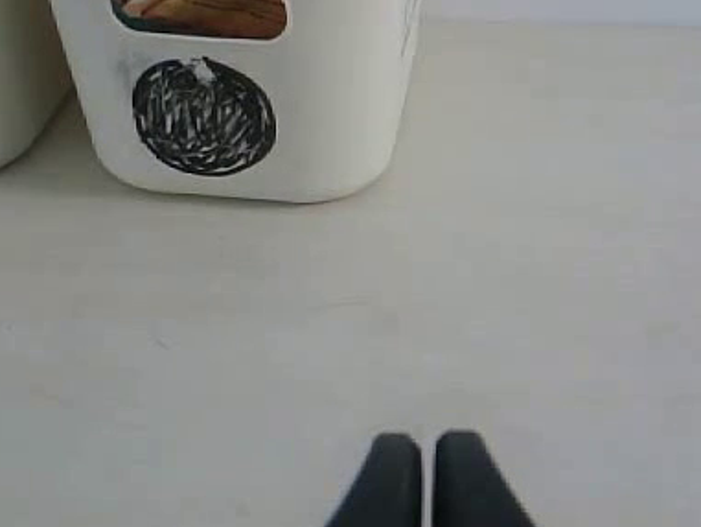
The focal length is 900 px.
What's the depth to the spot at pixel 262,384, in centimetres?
37.3 centimetres.
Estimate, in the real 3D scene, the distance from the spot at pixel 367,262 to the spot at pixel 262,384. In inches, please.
3.6 inches.
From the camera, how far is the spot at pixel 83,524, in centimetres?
32.2 centimetres.
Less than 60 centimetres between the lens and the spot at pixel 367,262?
Yes.
